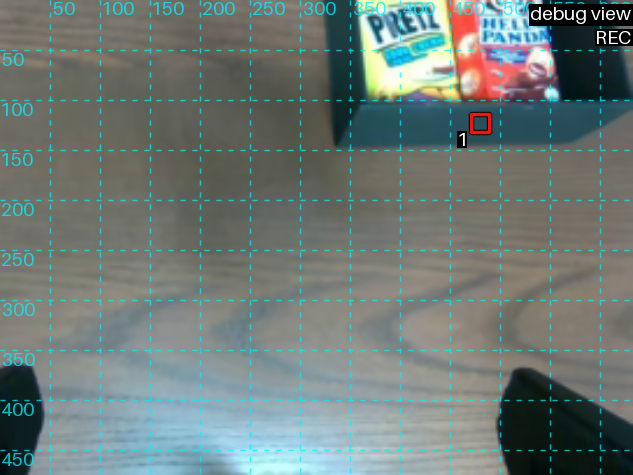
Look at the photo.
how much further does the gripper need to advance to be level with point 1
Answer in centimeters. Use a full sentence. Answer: The gripper's remaining advance to be level with point 1 is 28.6 centimetres.
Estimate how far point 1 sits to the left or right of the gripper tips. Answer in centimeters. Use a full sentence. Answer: The arm's lateral step to align the jaws with point 1 is 15.6 centimetres to the right.
